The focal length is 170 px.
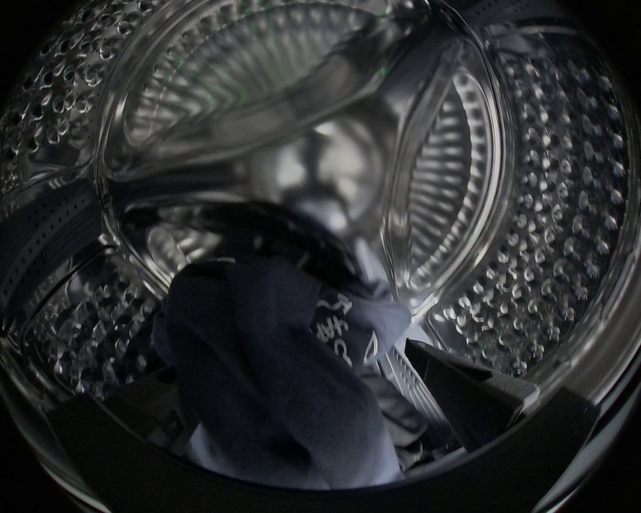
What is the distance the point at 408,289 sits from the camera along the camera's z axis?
23.6 centimetres

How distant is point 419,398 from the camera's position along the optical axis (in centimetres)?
15.3

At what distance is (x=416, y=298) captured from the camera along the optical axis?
9.64 inches

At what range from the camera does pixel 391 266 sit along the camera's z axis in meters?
0.189

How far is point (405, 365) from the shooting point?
19.6cm
